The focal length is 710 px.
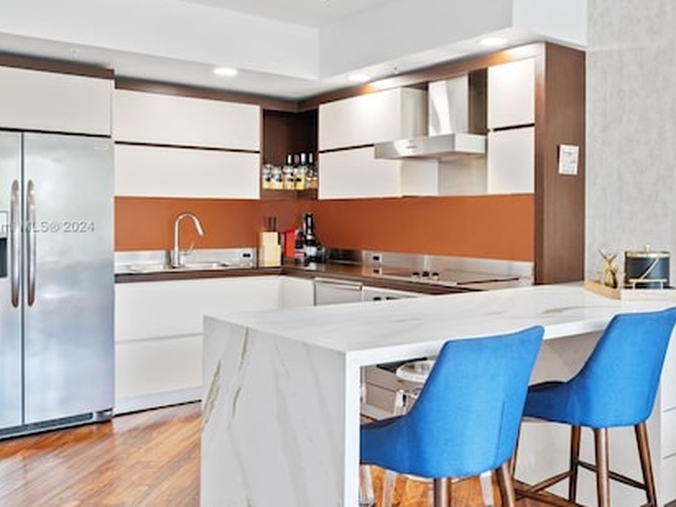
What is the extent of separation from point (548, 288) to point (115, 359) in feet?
9.27

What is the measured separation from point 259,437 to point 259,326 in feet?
1.02

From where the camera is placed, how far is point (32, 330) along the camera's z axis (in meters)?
4.36

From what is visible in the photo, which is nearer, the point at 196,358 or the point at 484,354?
the point at 484,354

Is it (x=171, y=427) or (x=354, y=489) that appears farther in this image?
(x=171, y=427)

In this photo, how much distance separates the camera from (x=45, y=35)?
3.97 metres

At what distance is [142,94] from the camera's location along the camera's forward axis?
502cm

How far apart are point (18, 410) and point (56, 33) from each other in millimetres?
2139

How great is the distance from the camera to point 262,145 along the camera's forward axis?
5808mm

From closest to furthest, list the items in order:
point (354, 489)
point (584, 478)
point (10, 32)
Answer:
1. point (354, 489)
2. point (584, 478)
3. point (10, 32)

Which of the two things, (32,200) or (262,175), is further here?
(262,175)

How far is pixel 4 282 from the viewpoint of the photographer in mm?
4272

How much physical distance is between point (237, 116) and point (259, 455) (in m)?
3.73

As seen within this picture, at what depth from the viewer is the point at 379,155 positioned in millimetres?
4578

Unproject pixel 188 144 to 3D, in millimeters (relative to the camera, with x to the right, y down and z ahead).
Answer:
(-1061, -786, 5202)

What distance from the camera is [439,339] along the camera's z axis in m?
1.92

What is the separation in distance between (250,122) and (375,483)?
3039 mm

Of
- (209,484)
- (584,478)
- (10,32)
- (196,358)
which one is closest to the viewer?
(209,484)

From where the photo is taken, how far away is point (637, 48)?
3533mm

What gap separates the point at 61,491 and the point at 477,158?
2.86m

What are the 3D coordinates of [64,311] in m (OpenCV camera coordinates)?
(-1.61, 0.34, 4.45)

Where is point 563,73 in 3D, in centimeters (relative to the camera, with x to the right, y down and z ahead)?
(122, -98, 374)

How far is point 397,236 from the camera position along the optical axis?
17.4ft
